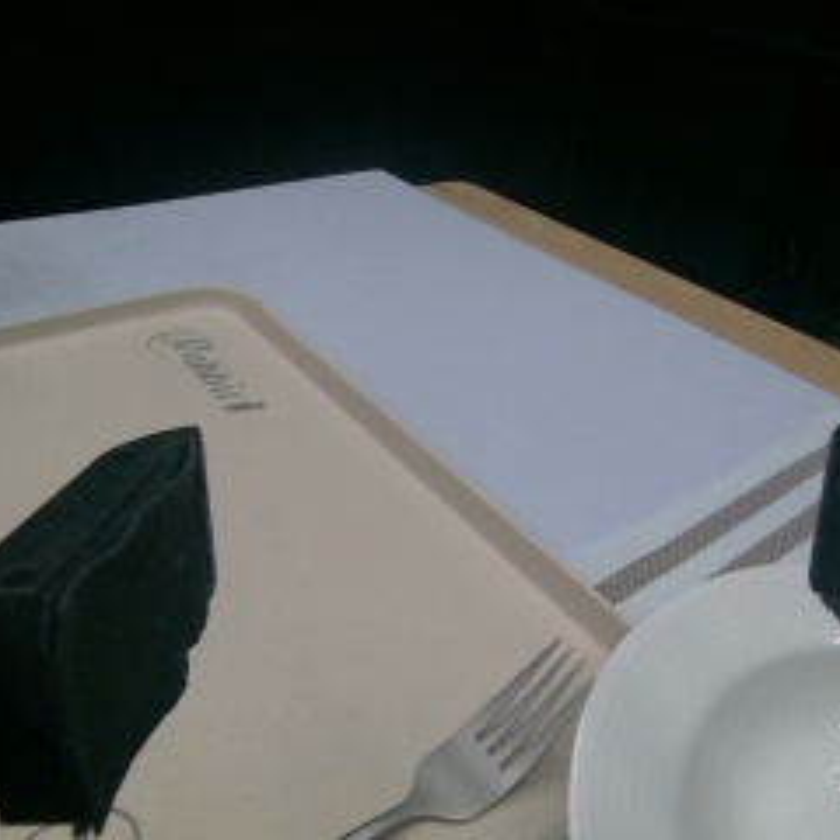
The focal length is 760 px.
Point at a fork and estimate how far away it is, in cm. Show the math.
Position in the image: (484, 771)
Opposite edges: (453, 735), (505, 792)
Apparent size = sqrt((505 - 453)^2 + (792 - 735)^2) = 77 px
Physical size ≈ 2.3 cm
Depth = focal length * physical size / apparent size = 760 * 2.3 / 77 = 22.7 cm
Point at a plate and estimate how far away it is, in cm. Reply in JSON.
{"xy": [754, 736], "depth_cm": 22.5}
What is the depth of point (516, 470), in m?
0.358
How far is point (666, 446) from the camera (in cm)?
38.2
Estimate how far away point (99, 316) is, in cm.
43.9
